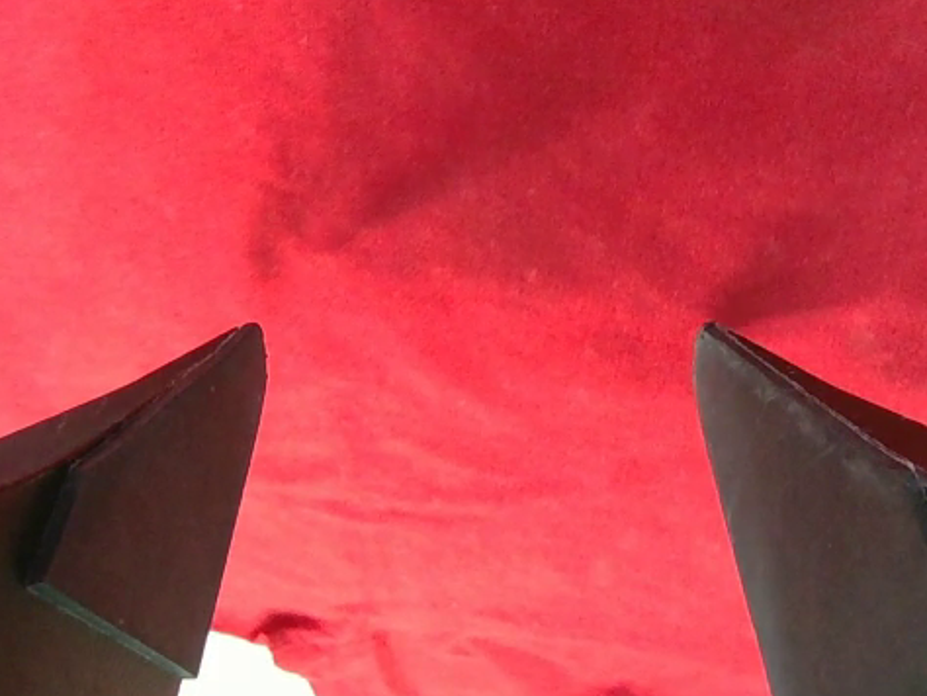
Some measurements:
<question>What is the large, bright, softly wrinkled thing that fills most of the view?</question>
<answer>It is a red cloth.</answer>
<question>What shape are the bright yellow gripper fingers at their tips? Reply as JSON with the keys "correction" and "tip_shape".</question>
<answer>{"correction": "The gripper fingers are dark, not bright yellow.", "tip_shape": "tapered"}</answer>
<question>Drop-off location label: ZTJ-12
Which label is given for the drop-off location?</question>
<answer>ZTJ-12</answer>
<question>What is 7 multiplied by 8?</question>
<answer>56</answer>
<question>aligned with the cloth at (489, 65) within 20 mm? Yes or no?</question>
<answer>no</answer>
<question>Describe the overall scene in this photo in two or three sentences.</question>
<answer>Two dark gripper fingers reach in from the lower left and lower right, with a wide gap between them. Beneath them, a bright red cloth with some soft wrinkles and shadows fills most of the view. A small patch of white surface shows at the bottom left.</answer>
